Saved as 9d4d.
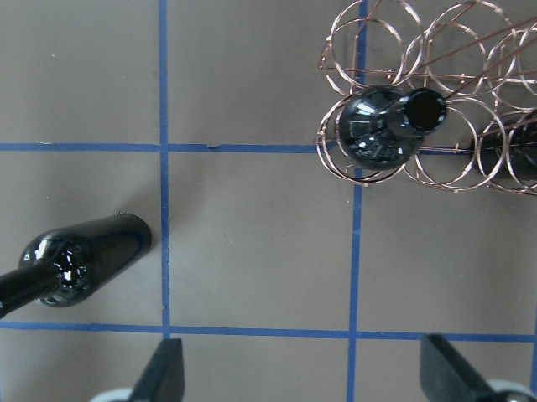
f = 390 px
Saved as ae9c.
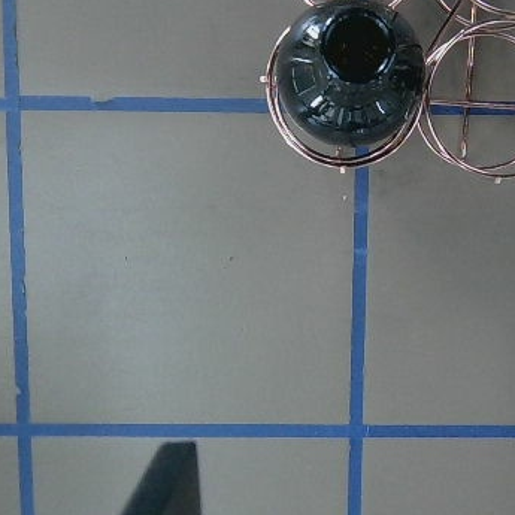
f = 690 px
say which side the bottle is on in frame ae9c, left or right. right
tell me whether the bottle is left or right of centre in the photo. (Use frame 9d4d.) left
